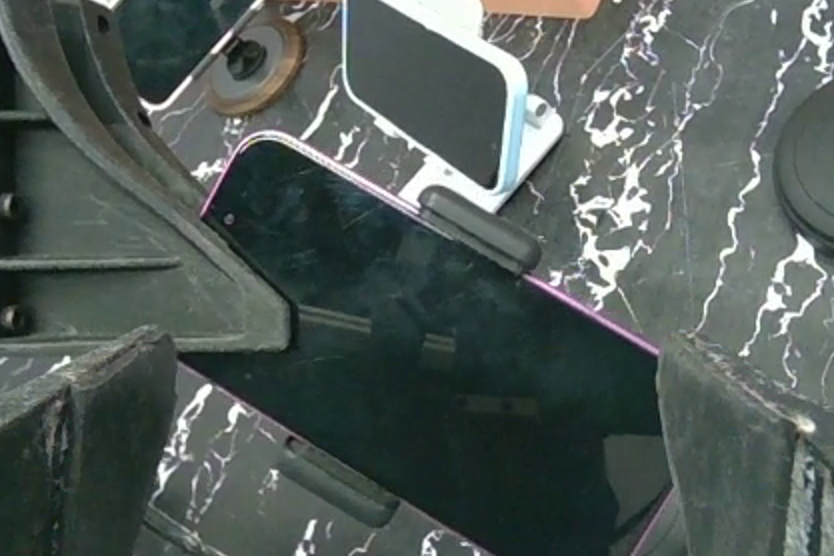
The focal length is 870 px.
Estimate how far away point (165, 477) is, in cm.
55.2
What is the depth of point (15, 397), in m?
0.11
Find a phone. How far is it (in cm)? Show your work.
Pixel: (459, 385)
Endpoints: (382, 491), (508, 271)
Size in pixels = √((508 − 382)² + (491 − 271)²) = 254 px
True size ≈ 6.8 cm
Distance from the camera = focal length × true size / size in pixels = 870 × 6.8 / 254 = 23.3 cm
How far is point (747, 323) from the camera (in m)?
0.43
